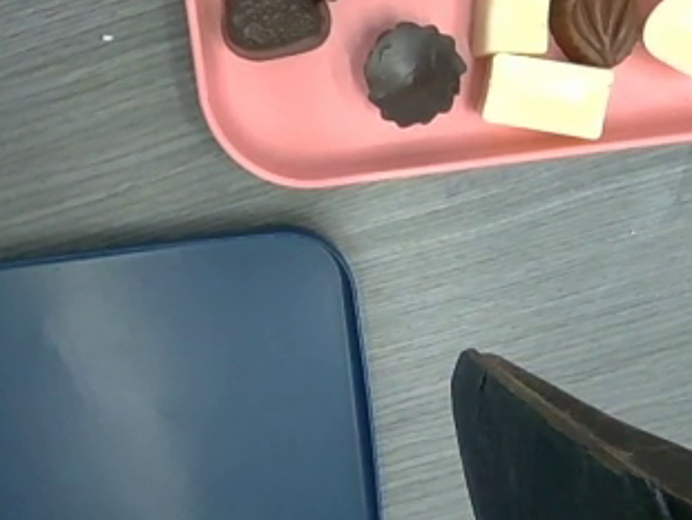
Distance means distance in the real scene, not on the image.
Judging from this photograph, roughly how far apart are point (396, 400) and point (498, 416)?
7.18 inches

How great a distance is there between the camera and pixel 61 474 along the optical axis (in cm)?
30.6

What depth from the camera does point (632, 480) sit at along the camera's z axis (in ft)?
0.30

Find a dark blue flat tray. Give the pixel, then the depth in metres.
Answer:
(114,476), 0.308 metres

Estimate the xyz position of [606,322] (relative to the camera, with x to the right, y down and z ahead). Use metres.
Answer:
(0.087, 0.021, 0.311)

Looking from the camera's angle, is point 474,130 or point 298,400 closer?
point 474,130

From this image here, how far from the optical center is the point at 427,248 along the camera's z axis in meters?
0.30

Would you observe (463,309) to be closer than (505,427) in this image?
No

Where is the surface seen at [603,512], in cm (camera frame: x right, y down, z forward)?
(2.7, 2.7, 9.7)

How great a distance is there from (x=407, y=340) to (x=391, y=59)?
9.8 centimetres

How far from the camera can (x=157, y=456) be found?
1.009 feet

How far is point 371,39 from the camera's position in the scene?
0.28 meters

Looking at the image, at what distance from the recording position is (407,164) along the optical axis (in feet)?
0.92

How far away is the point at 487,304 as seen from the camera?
30.5 cm

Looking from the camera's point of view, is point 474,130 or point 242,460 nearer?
point 474,130

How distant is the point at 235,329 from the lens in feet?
0.98

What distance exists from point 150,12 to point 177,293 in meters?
0.09

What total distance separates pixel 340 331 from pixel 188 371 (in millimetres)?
54
